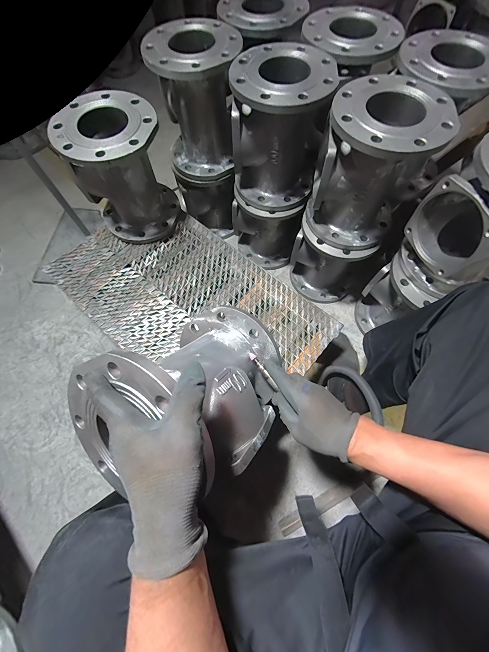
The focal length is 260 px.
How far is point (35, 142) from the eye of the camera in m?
0.65

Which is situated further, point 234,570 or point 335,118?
point 335,118

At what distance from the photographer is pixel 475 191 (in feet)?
1.41

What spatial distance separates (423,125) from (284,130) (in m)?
0.27

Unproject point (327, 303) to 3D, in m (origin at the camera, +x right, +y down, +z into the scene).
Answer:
(0.278, -0.074, 0.870)

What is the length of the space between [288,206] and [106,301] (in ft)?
1.77

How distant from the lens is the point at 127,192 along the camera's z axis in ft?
2.03

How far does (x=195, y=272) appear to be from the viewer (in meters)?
0.70

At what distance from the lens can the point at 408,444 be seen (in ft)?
1.09

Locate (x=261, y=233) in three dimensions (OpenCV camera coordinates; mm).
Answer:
(56, -301, 848)

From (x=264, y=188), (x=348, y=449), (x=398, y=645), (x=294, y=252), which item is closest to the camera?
(x=398, y=645)

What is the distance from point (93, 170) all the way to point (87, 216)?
55.0 cm

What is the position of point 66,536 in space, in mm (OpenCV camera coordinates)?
(-176, 208, 258)

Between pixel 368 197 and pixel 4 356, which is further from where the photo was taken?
pixel 4 356

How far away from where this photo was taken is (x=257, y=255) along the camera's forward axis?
933mm

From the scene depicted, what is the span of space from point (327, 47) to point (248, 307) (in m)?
0.57

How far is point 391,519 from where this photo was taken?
1.053 ft

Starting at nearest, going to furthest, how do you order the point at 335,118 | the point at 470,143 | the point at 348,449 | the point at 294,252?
the point at 348,449 < the point at 335,118 < the point at 294,252 < the point at 470,143

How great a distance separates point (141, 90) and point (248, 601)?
6.086 ft

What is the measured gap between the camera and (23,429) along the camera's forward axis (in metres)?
0.73

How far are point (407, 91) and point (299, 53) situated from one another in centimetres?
23.2

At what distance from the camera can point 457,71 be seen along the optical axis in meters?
0.49

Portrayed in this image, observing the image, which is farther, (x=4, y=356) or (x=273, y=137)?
(x=4, y=356)
